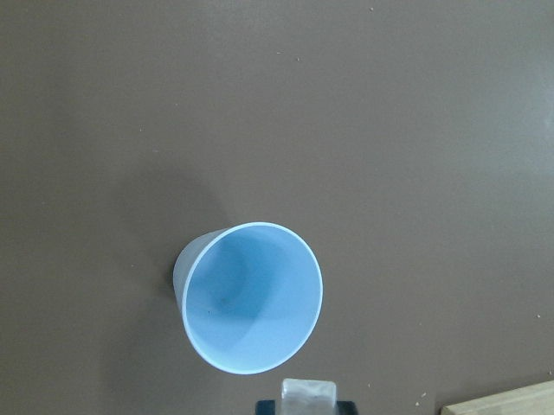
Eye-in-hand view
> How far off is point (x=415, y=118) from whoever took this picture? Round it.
Point (x=415, y=118) appears at a camera distance of 36 cm.
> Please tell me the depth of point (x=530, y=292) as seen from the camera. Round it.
The photo places point (x=530, y=292) at a depth of 42 cm.
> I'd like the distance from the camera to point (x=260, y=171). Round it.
The camera is separated from point (x=260, y=171) by 30 cm.
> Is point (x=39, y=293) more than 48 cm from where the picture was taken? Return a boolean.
false
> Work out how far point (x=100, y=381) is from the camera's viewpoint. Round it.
The z-distance from the camera to point (x=100, y=381) is 25 cm.
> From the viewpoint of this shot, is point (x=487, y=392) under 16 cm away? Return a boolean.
false
